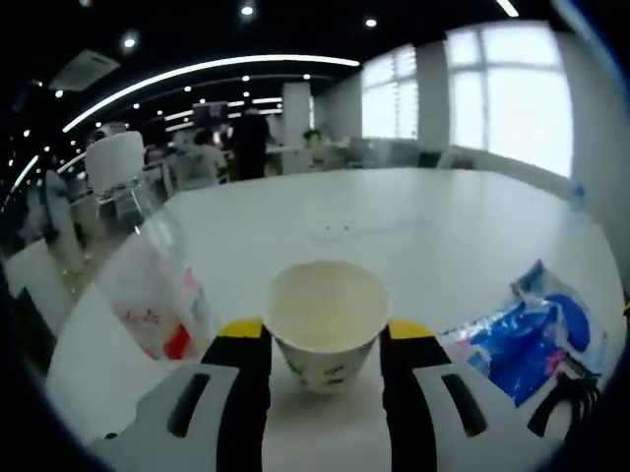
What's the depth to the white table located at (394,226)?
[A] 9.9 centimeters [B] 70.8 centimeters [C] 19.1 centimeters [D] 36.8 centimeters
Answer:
D
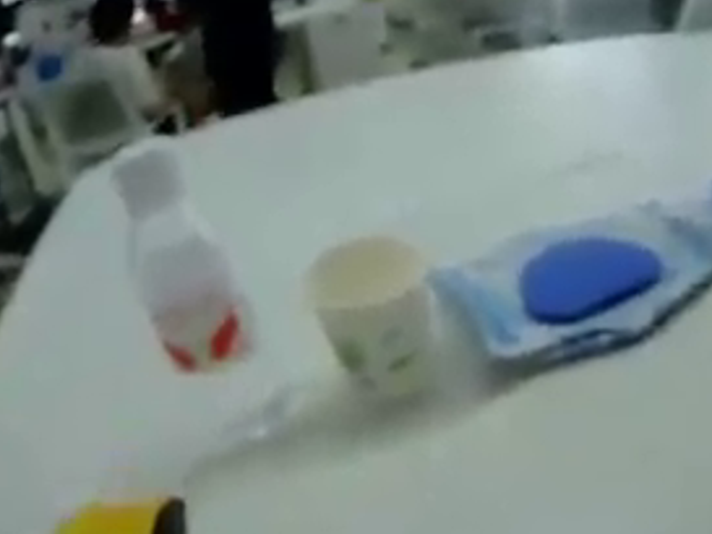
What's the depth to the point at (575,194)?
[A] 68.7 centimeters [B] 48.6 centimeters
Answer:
B
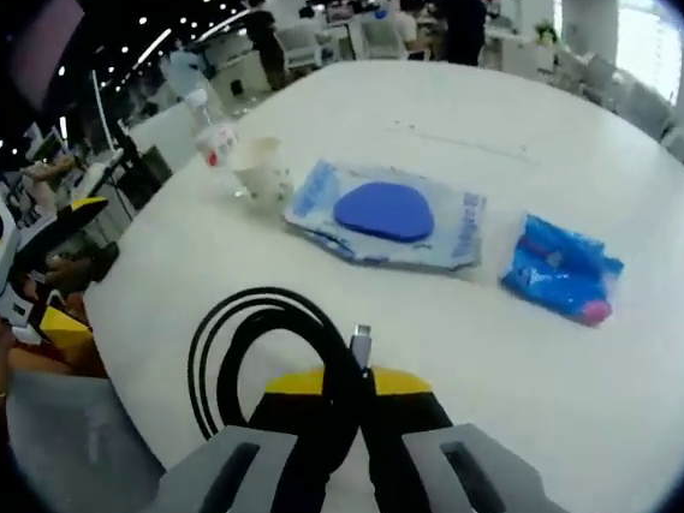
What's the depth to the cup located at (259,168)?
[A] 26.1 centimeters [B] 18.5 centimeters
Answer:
A
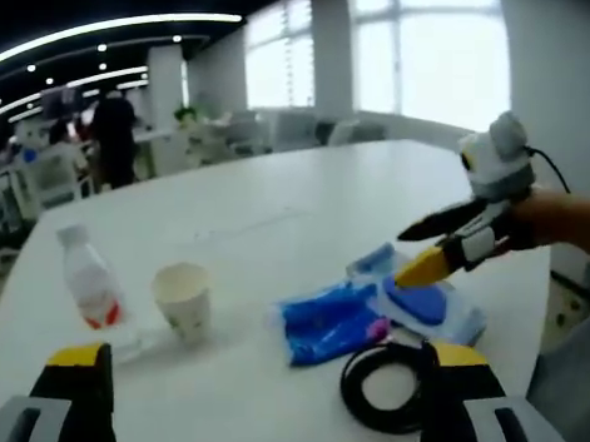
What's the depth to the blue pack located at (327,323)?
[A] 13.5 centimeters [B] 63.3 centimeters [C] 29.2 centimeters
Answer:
C
